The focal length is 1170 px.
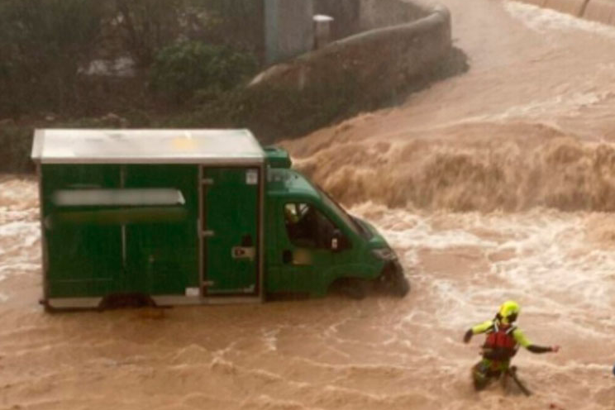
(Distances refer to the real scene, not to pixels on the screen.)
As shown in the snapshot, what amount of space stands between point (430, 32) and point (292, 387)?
50.5 feet

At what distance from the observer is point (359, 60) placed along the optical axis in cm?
2460

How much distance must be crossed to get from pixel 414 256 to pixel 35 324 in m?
5.25

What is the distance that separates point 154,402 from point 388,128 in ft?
37.9

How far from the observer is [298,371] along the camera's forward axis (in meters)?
12.3

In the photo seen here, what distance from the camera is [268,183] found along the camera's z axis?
44.8ft

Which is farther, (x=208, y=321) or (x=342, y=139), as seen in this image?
(x=342, y=139)

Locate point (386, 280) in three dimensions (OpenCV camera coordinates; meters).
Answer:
(0.94, 0.91, 14.04)

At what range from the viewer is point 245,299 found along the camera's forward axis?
13634 millimetres

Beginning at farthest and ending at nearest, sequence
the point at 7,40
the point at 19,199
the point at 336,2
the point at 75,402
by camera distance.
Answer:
the point at 336,2 > the point at 7,40 > the point at 19,199 > the point at 75,402

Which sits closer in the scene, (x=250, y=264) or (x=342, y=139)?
(x=250, y=264)

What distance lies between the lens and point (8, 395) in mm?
11808

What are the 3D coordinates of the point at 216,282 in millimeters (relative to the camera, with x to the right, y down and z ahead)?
(-1046, 885, 13462)

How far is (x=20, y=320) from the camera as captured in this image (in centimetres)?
1352

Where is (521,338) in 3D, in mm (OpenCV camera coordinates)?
(2050, 1281, 11229)

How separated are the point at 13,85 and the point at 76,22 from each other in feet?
6.76

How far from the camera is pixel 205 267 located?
1338cm

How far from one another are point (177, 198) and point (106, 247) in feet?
3.17

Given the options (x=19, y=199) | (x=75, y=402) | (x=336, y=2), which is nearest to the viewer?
(x=75, y=402)

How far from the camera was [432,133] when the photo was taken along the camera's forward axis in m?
20.4

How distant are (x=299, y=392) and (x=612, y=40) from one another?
19.2 metres

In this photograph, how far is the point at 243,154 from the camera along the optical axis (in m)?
13.3

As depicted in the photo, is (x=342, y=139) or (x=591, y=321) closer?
(x=591, y=321)
